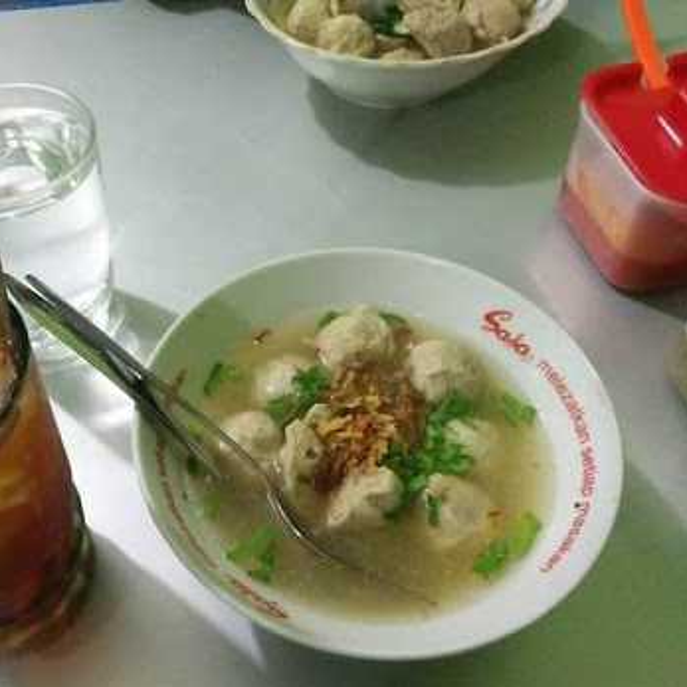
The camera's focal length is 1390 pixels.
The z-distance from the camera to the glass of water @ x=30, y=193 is 53.7 cm.
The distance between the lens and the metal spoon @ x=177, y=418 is 49.6 cm.
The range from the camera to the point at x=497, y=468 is 50.3 cm.
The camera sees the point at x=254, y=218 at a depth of 63.7 cm.
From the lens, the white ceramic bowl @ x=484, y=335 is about 52.9 cm away.
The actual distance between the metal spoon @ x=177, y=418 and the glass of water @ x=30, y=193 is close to 11.1 cm.
